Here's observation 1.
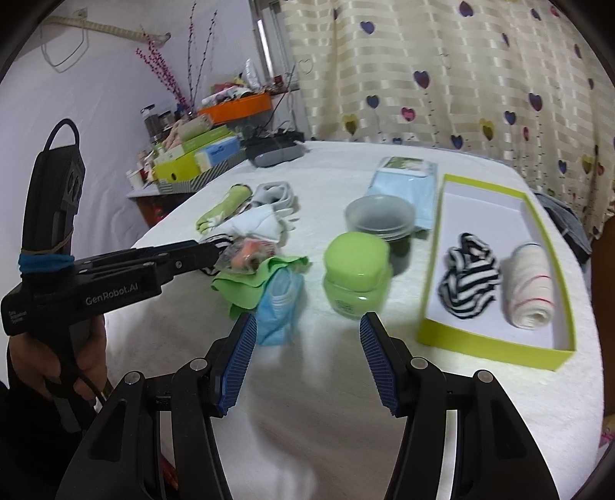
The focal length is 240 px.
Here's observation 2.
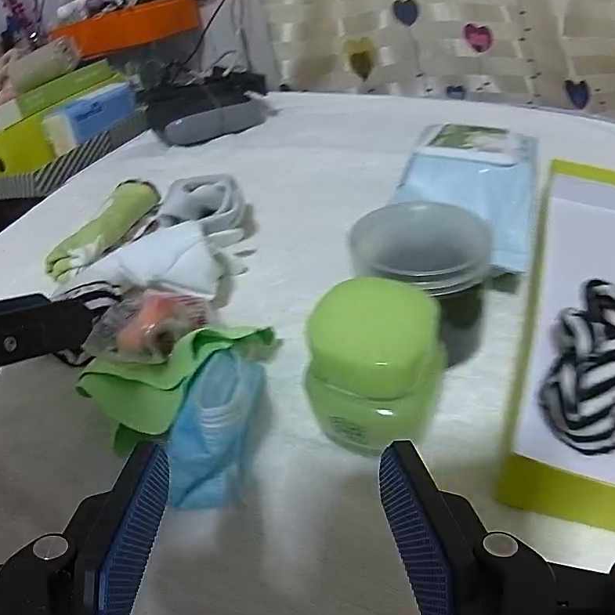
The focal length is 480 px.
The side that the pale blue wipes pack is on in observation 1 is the right.
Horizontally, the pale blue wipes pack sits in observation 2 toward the right.
